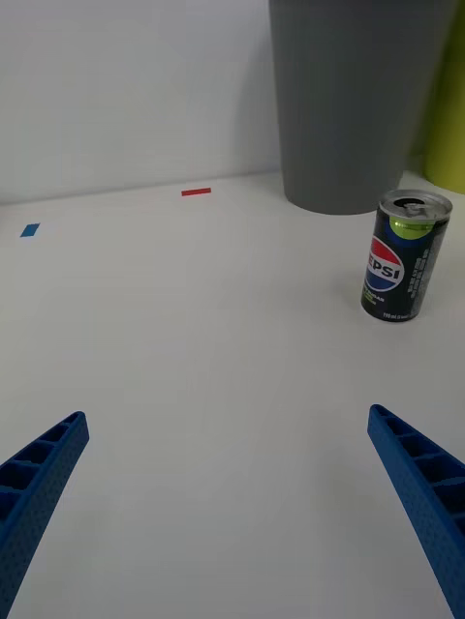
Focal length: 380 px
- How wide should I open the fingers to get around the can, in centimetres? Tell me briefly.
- The physical width of the can comes out to 5 cm.
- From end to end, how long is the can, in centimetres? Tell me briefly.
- The physical length of the can comes to roughly 11 cm.
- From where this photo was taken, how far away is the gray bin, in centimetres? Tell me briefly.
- Measured from the camera, the gray bin is 40 cm away.
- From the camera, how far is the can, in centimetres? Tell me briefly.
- The can lies at roughly 28 cm from the camera.
